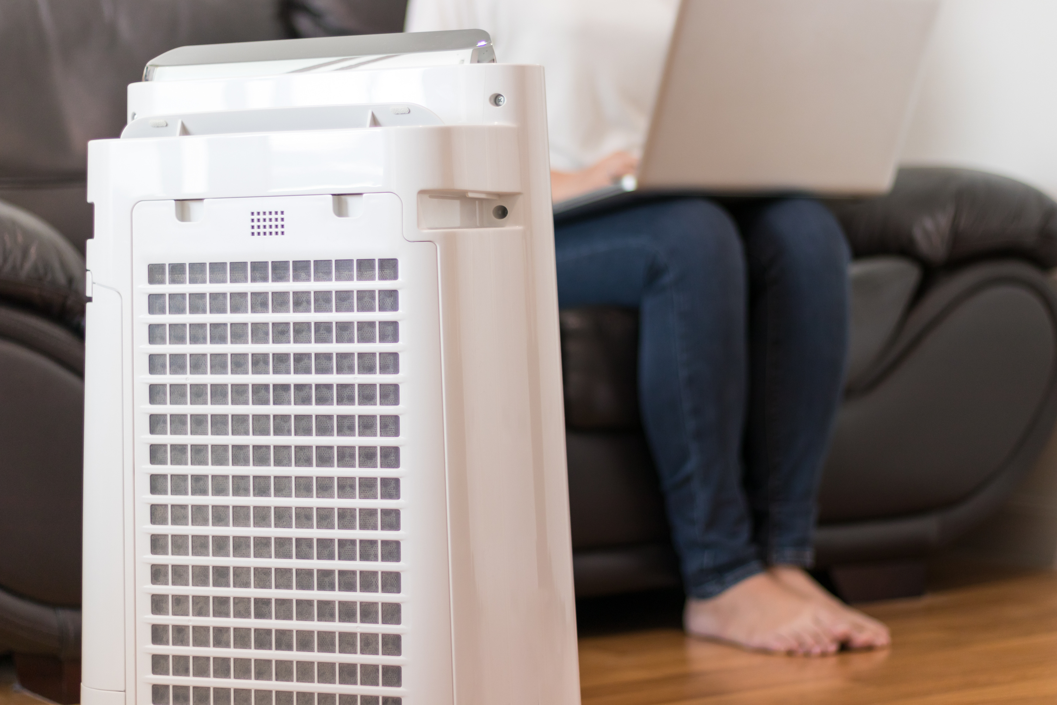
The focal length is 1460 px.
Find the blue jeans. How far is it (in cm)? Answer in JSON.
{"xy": [726, 366], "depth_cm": 162.6}
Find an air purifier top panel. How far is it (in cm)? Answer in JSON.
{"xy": [320, 55], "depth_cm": 119.8}
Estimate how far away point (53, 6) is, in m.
1.985
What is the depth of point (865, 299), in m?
1.844
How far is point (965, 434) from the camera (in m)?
1.880
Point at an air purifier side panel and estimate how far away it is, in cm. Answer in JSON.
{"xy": [104, 497], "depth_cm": 119.2}
